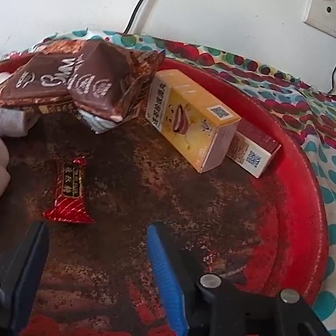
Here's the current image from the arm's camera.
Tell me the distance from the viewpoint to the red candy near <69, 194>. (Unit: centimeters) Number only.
16.1
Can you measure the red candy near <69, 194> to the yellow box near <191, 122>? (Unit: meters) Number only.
0.113
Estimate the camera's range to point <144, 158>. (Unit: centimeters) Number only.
23.1
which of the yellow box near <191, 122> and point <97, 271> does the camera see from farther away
yellow box near <191, 122>
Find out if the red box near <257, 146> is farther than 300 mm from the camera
no
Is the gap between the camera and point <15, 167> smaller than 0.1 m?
no
